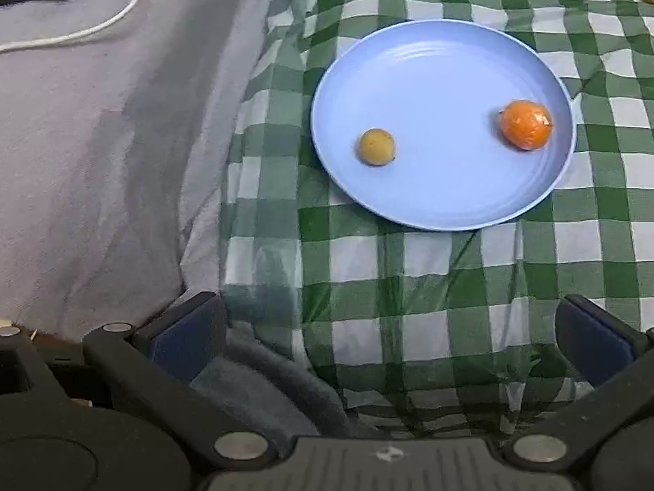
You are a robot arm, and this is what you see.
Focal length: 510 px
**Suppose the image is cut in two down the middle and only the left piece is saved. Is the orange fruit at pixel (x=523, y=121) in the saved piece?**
no

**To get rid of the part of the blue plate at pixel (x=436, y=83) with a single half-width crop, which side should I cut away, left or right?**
right

